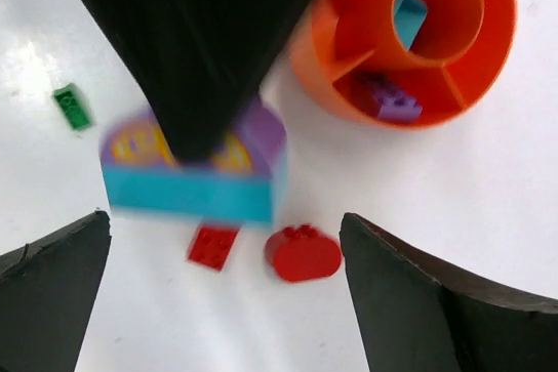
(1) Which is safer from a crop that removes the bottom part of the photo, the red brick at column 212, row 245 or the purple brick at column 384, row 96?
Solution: the purple brick
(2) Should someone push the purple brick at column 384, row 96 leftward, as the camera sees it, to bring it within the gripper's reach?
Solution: yes
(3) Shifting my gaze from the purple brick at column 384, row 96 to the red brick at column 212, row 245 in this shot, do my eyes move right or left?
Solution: left
